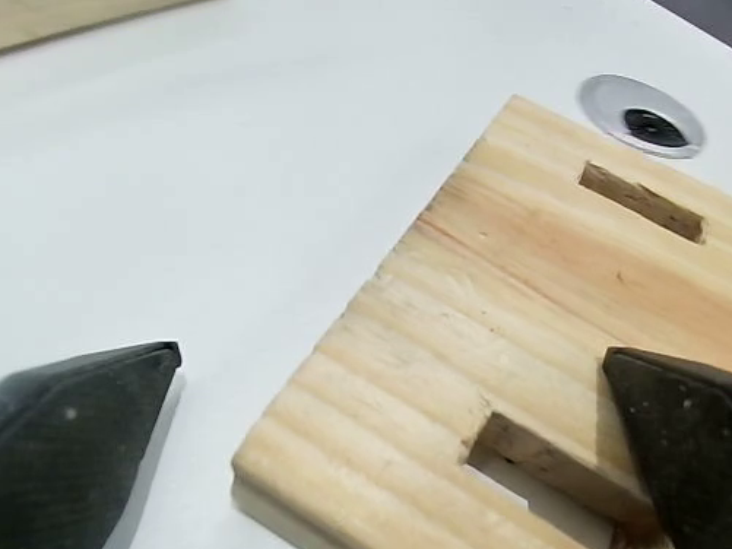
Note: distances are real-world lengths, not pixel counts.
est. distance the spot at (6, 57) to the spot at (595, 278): 0.219 m
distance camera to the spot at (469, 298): 0.107 m
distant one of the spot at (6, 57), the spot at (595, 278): The spot at (6, 57)
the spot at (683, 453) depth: 0.066 m
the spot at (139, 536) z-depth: 0.087 m
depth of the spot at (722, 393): 0.060 m
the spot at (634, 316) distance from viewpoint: 0.110 m
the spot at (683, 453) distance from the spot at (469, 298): 0.054 m
